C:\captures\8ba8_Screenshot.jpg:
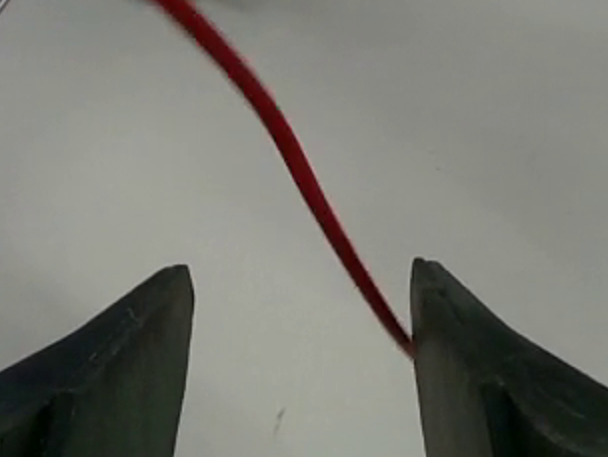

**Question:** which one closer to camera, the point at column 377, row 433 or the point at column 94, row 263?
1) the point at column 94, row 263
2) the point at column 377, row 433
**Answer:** 2

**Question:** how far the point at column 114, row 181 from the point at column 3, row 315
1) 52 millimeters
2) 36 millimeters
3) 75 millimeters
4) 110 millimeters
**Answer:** 4

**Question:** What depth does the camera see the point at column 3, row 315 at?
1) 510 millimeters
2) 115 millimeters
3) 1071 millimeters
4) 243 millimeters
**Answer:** 1

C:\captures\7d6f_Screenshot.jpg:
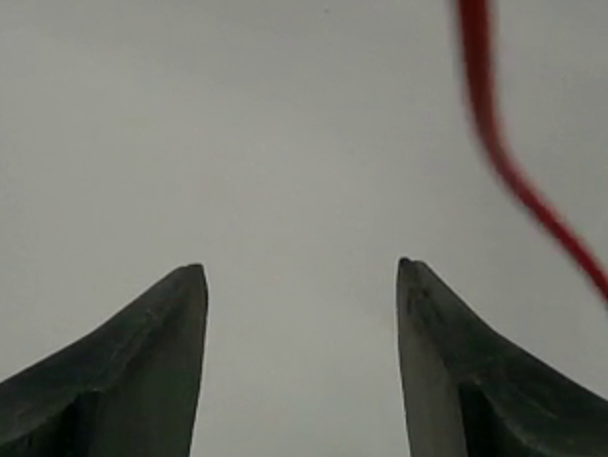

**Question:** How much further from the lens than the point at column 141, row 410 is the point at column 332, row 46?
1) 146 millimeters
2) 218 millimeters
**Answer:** 2

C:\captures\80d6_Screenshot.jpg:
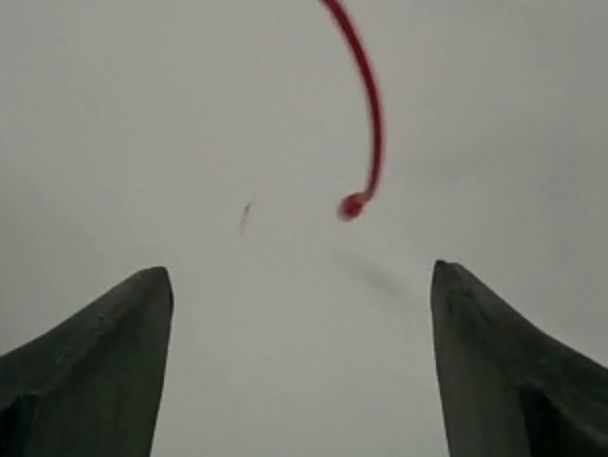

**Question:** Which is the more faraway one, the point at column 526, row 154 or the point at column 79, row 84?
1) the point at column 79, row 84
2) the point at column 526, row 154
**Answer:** 1

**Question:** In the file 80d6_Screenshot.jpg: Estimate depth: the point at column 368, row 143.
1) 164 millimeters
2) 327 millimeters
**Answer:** 2

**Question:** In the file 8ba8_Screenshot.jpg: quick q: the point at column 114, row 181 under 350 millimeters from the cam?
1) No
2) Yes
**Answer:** 1

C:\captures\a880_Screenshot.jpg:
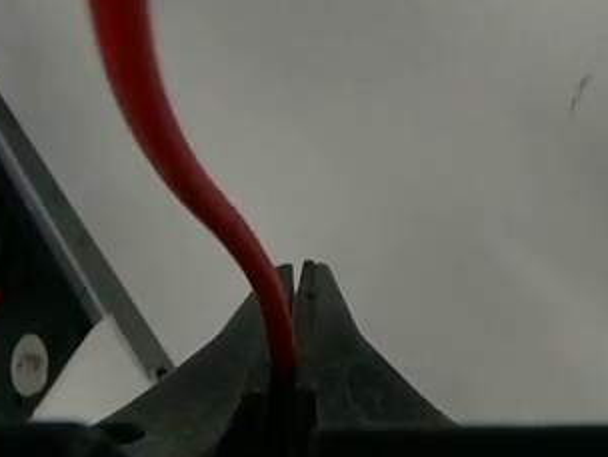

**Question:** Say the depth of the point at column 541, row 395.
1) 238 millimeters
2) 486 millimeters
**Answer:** 1

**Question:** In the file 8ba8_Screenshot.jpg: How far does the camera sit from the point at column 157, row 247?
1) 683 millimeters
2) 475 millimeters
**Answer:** 2

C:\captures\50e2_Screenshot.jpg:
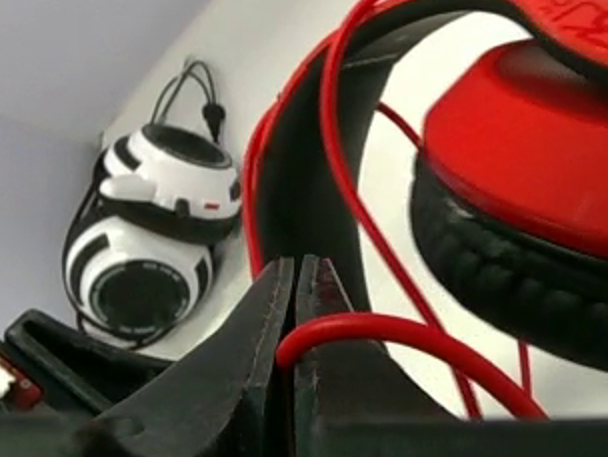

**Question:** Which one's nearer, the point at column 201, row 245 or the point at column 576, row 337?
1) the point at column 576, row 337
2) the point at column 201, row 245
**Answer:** 1

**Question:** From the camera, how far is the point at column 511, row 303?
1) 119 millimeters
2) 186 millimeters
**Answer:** 1

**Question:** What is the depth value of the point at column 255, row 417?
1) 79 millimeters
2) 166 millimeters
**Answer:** 1

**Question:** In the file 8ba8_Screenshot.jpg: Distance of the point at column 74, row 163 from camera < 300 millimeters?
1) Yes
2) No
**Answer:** 2

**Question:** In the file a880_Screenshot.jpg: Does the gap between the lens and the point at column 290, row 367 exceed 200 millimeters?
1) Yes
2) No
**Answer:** 2

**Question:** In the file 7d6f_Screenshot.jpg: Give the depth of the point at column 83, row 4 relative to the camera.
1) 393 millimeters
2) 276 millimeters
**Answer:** 1

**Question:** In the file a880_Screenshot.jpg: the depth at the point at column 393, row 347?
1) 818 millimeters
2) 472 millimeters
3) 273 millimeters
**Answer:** 3

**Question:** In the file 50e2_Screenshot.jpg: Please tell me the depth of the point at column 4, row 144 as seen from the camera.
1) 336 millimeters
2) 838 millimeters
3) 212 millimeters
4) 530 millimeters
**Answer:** 2

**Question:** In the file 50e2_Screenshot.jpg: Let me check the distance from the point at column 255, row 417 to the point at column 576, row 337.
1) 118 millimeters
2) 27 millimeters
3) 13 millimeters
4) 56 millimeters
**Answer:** 4

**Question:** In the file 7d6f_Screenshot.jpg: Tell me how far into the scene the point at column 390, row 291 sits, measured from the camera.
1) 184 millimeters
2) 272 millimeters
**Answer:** 2

